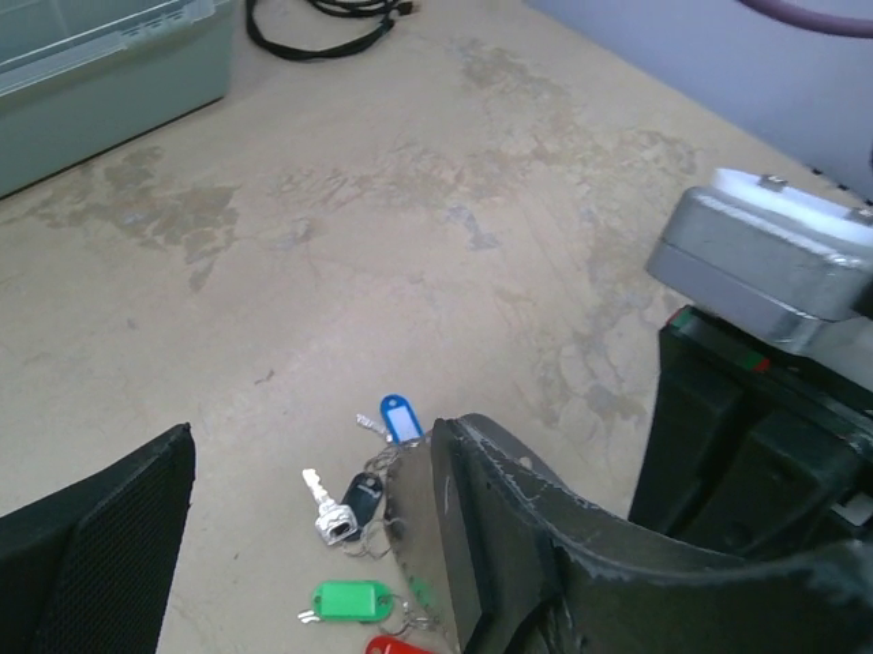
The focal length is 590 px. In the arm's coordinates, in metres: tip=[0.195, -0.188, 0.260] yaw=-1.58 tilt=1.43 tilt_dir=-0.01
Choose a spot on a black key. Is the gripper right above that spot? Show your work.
Black key: pixel (362, 493)
Spot straight below the gripper: (308, 596)
Offset right in the picture ≈ 0.032 m
Offset up in the picture ≈ 0.063 m
Picture right, in the arm's axes = (cos(yaw), sin(yaw)) = (cos(-1.58), sin(-1.58)) = (-0.009, -1.000)
Picture up, in the arm's axes = (-sin(yaw), cos(yaw)) = (1.000, -0.009)
Move = offset right × picture right + offset up × picture up = 0.032 × (-0.009, -1.000) + 0.063 × (1.000, -0.009) = (0.063, -0.033) m
New position = tip + move = (0.195, -0.188) + (0.063, -0.033) = (0.258, -0.221) m
Distance to move = √(0.063² + (-0.033)²) = 0.071 m
Lined up (within 0.02 m)? 0.071 ≥ 0.02, so no
